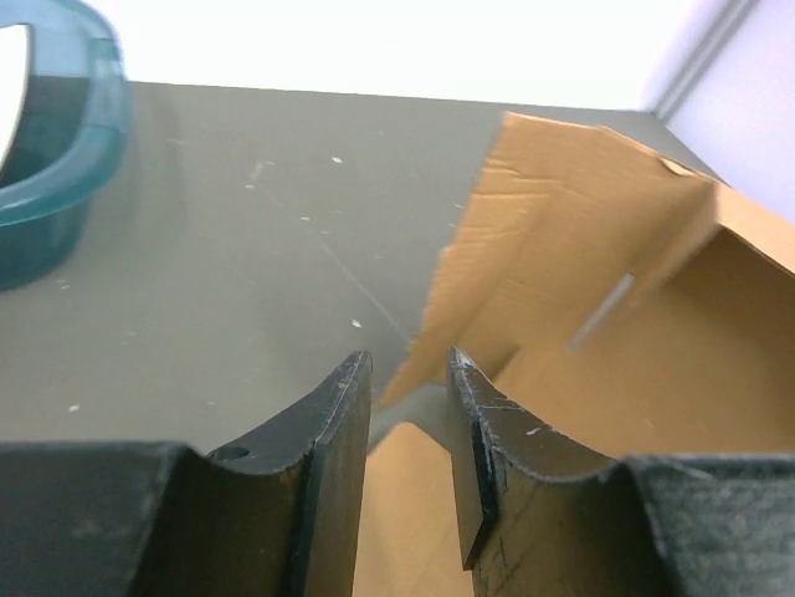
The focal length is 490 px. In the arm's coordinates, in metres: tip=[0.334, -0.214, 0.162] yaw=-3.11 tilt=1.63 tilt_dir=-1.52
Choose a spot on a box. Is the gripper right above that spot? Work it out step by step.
Box: at (614, 285)
Spot straight below the gripper: (332, 523)
Offset right in the image: about 0.123 m
Offset up in the image: about 0.098 m
Image right, in the arm's axes = (cos(yaw), sin(yaw)) = (cos(-3.11), sin(-3.11)) = (-1.000, -0.032)
Image up, in the arm's axes = (-sin(yaw), cos(yaw)) = (0.032, -1.000)
Move = offset right * image right + offset up * image up = 0.123 * (-1.000, -0.032) + 0.098 * (0.032, -1.000) = (-0.120, -0.102) m
New position = tip + move = (0.334, -0.214) + (-0.120, -0.102) = (0.214, -0.316) m
Distance to move = sqrt((-0.120)^2 + (-0.102)^2) = 0.157 m
Lined up (within 0.02 m)? 0.157 >= 0.02, so no
